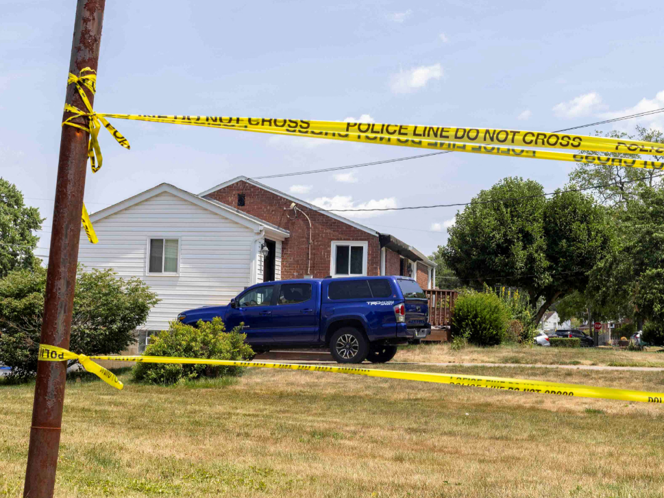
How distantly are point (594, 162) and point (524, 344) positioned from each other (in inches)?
843

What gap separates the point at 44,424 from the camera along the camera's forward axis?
392 centimetres

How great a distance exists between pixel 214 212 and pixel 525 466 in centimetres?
1841

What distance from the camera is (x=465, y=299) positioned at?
23399 millimetres

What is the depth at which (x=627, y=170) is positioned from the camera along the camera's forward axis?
52.7 m

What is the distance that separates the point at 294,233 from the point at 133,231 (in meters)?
5.76

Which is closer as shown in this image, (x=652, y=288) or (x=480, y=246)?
(x=652, y=288)

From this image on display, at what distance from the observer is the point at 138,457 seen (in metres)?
6.25

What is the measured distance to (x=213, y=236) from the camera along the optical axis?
23.6m

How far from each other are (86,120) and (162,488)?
2.69 meters

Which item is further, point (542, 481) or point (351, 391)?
point (351, 391)

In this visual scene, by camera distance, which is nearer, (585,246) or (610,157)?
(610,157)

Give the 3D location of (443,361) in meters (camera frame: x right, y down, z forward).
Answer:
(2.75, 2.77, 17.81)

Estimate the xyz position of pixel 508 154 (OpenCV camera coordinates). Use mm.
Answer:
(1045, -561, 4299)

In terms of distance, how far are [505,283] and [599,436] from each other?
3372 cm

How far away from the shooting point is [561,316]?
69577mm

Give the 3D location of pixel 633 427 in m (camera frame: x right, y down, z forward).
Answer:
(3.78, 2.23, 9.09)

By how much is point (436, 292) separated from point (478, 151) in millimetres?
19414

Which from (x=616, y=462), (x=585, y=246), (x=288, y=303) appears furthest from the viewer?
(x=585, y=246)

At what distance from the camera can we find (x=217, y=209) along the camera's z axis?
23.5 metres

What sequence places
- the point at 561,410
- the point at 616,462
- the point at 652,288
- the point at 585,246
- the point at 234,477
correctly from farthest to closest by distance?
the point at 585,246
the point at 652,288
the point at 561,410
the point at 616,462
the point at 234,477

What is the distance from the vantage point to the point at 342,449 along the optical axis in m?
7.03

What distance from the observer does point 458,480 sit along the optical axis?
565 cm
